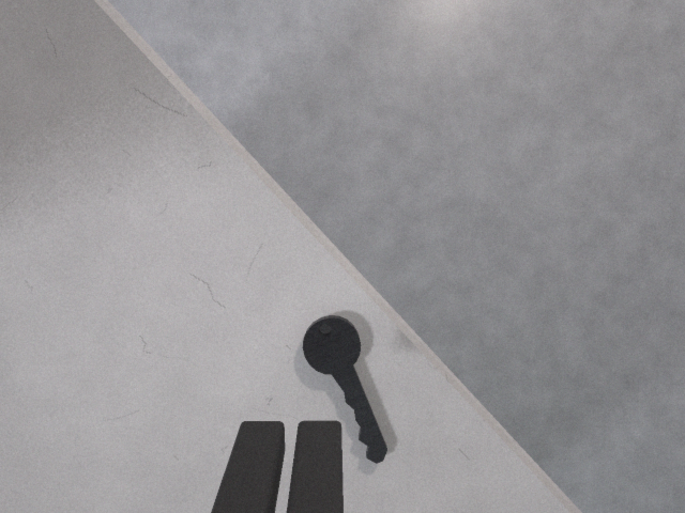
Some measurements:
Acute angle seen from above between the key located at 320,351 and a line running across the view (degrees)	60 deg
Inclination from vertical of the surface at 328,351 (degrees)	90 deg
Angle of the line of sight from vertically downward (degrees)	5 deg
